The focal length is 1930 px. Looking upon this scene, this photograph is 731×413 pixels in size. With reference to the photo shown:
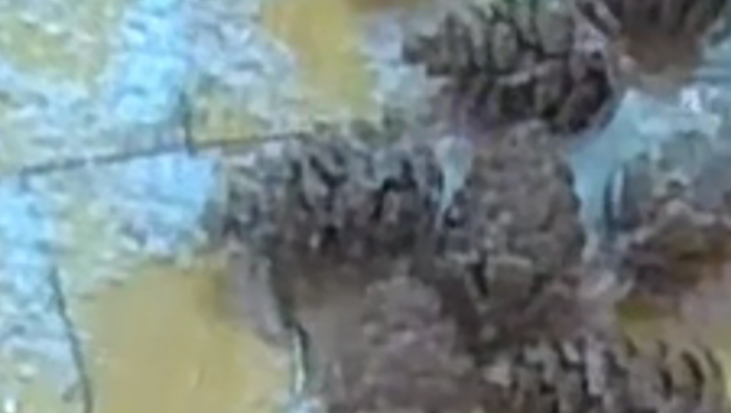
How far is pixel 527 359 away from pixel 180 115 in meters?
0.068

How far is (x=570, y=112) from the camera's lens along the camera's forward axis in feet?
1.019

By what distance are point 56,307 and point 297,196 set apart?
0.133 feet

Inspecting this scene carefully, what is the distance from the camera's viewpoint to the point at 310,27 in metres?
0.320

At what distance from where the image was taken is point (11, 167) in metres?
0.299

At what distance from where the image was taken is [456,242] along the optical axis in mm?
292

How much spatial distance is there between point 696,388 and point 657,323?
1.12 inches

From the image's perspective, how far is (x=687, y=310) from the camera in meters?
0.315

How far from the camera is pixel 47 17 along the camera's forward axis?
310mm

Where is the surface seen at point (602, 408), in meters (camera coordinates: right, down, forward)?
(0.035, 0.030, 0.285)

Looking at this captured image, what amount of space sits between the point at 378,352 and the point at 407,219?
22 millimetres

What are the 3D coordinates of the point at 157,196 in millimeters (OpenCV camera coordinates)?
(-33, -2, 302)

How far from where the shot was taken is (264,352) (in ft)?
0.975

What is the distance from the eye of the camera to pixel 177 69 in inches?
12.23

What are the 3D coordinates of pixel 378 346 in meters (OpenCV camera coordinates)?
(0.002, 0.020, 0.282)

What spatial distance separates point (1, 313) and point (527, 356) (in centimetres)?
7.9

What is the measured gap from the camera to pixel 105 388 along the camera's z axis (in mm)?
290
